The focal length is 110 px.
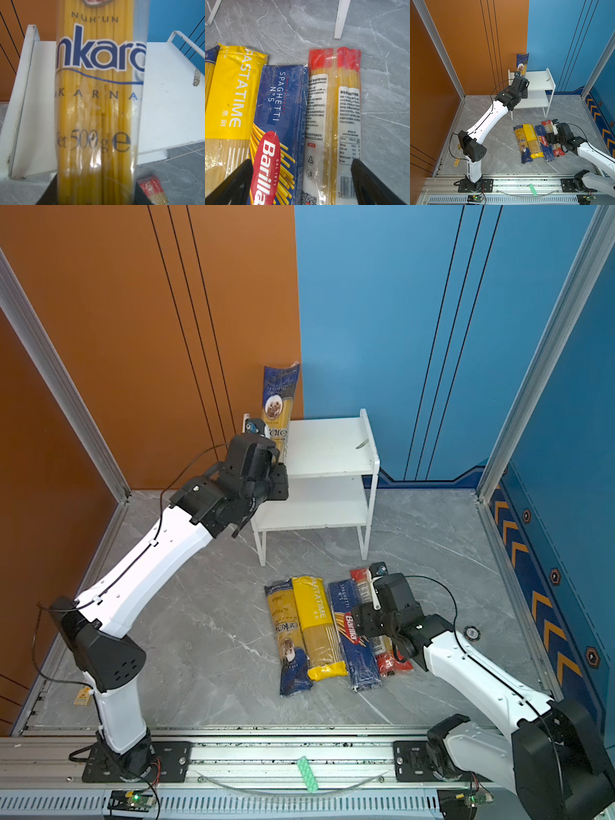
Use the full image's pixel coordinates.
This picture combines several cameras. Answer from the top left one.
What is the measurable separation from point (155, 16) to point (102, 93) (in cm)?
38.1

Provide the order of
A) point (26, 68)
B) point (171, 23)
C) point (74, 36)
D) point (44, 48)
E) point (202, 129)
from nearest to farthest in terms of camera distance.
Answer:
point (74, 36), point (26, 68), point (202, 129), point (44, 48), point (171, 23)

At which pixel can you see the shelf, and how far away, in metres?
[182,99], 0.178 metres

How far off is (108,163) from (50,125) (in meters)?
0.084

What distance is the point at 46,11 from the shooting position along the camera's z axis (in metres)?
0.274

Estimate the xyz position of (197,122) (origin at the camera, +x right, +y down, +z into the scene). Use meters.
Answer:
(0.122, 0.024, 0.160)

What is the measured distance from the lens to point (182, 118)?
158 mm

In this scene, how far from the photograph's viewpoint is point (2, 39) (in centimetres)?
30.3

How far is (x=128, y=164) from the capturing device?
6.1cm

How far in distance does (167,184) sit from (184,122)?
388 millimetres

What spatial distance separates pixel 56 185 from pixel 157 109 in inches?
5.62

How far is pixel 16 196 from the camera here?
0.327 m

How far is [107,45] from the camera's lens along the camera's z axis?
2.59 inches

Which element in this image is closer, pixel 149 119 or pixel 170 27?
pixel 149 119

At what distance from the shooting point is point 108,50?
65 millimetres

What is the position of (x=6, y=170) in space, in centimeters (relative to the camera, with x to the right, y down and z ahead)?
(-6.6, 4.4, 7.5)

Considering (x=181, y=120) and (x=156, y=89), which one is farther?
(x=156, y=89)

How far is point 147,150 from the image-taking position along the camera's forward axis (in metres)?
0.127
